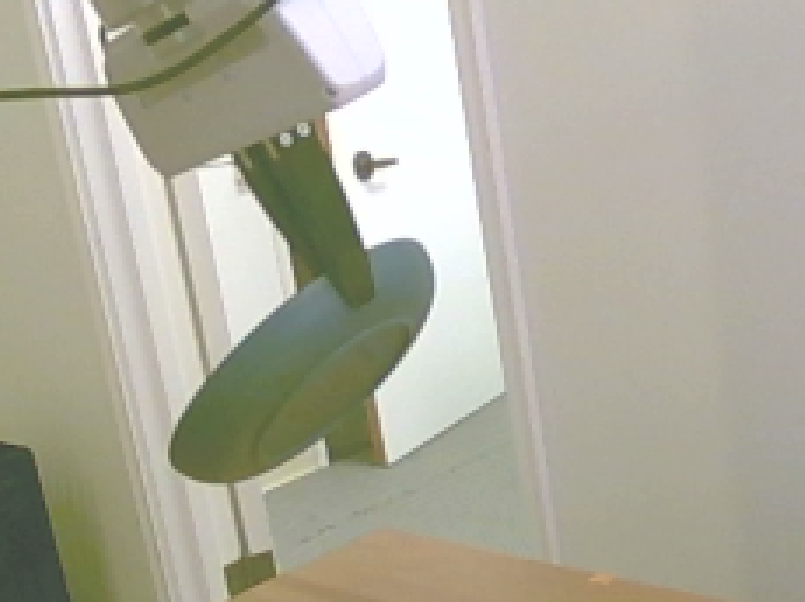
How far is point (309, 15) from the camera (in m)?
0.62
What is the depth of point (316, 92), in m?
0.63
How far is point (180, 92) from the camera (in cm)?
70.7
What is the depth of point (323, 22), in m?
0.62
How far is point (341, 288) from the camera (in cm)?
72.7
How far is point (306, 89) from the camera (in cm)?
63.5
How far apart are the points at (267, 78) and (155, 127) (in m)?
0.12
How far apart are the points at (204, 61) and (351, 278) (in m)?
0.13
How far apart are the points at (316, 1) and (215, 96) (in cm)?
9.8
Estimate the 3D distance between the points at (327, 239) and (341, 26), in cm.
12.6
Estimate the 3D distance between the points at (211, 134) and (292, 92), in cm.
8.6
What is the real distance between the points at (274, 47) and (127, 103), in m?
0.15
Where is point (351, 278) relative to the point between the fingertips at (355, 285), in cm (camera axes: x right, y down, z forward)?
0.0, -0.3, -1.2
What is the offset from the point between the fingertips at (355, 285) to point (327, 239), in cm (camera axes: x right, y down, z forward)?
-1.0, -2.2, -2.6
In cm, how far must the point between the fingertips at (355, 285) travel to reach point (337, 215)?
4.2
